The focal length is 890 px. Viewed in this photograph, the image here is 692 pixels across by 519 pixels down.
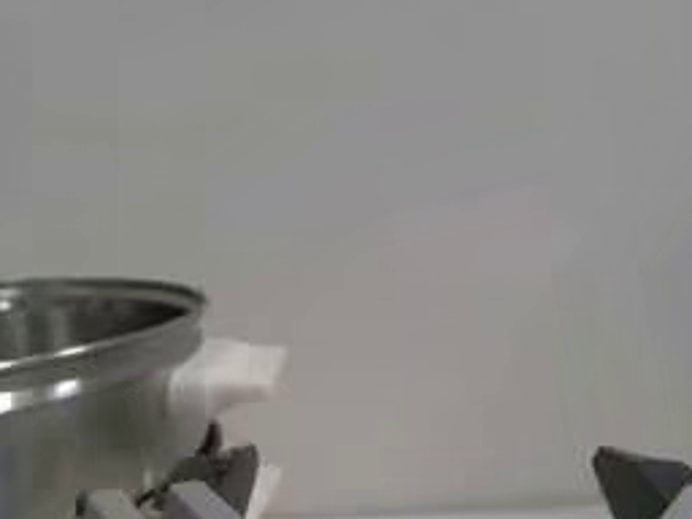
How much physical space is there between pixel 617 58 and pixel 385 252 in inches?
9.18

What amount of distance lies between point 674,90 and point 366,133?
0.240 metres

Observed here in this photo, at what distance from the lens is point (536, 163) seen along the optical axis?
2.240 ft

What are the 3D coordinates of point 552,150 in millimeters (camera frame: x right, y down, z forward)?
(161, -85, 681)

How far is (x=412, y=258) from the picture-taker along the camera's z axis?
697 mm

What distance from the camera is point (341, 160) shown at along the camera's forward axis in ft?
2.252

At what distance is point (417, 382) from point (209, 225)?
8.17 inches

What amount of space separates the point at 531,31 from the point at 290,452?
0.384 meters

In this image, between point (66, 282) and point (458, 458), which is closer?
point (66, 282)

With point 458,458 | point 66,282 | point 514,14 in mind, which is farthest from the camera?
point 458,458

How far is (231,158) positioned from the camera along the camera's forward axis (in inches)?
27.19

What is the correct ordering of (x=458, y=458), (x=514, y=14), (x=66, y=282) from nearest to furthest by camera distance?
(x=66, y=282) < (x=514, y=14) < (x=458, y=458)

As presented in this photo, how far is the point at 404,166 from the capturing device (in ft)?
2.250

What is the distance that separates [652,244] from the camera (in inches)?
27.20

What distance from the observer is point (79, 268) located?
0.706 meters

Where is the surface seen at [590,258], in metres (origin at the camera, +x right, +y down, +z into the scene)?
(0.194, -0.001, 0.694)

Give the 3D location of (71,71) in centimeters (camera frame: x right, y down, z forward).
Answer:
(-20.9, -14.4, 68.5)

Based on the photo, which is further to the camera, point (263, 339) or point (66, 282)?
point (263, 339)

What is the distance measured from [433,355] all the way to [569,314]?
0.113m

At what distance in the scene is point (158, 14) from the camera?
2.223 feet

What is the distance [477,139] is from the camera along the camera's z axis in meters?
0.681

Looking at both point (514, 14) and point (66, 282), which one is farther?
point (514, 14)

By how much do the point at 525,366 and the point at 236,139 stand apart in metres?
0.292
